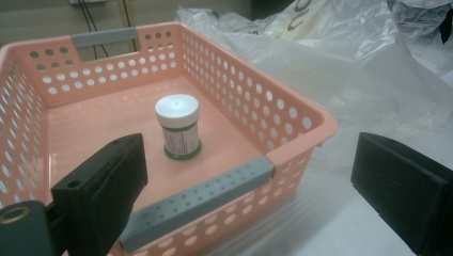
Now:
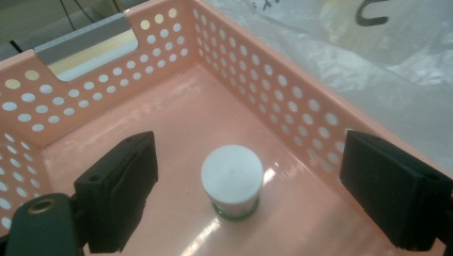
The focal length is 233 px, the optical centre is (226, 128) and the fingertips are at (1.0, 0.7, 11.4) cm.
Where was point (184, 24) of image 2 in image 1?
[175, 43]
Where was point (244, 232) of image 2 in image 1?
[182, 166]
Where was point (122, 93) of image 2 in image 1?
[120, 82]
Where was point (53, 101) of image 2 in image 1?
[70, 74]
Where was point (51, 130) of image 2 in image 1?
[61, 96]
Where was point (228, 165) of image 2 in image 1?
[175, 101]
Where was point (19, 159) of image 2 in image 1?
[32, 111]
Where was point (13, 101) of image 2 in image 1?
[44, 65]
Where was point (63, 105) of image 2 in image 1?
[76, 78]
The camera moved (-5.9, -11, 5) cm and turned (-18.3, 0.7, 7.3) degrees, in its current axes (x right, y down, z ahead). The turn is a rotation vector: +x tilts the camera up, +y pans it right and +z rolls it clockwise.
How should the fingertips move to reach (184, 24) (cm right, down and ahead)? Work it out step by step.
Match in image 1: (175, 43)
Lens distortion: small
Corrected for the turn = (175, 43) rotated by (18.3, -0.7, -7.3) degrees = (144, -47)
Disparity in y = -47 - 24 = -71 px
Pixels from centre = -47 - 128 = -175 px
Depth = (focal length × move down - pixels from centre × move ahead) / disparity = (233 × (-11) - (-175) × 5) / (-71) = (-2563 - (-875)) / (-71) = -1688 / (-71) = 23.8 cm
Right of the camera ≈ -4.4 cm
Down from the camera ≈ -10.7 cm
From the fingertips = (right, down, depth) - fingertips = (-4.4, -10.7, 23.8) - (1.0, 0.7, 11.4) = (-5.4, -11.4, 12.4) cm
Between the fingers? no
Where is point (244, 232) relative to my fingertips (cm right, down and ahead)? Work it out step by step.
Match in image 1: (182, 166)
Lens distortion: small
Corrected for the turn = (182, 166) rotated by (18.3, -0.7, -7.3) degrees = (180, 97)
Disparity in y = 97 - 232 = -135 px
Pixels from centre = 97 - 128 = -31 px
Depth = (focal length × move down - pixels from centre × move ahead) / disparity = (233 × (-11) - (-31) × 5) / (-135) = (-2563 - (-155)) / (-135) = -2408 / (-135) = 17.8 cm
Right of the camera = (x - centre x) × depth / focal length = (244 - 226) × 17.8 / 233 = 1.4 cm
Down from the camera = (y - centre y) × depth / focal length = (232 - 128) × 17.8 / 233 = 7.9 cm
From the fingertips = (right, down, depth) - fingertips = (1.4, 7.9, 17.8) - (1.0, 0.7, 11.4) = (0.4, 7.2, 6.4) cm
Between the fingers? no
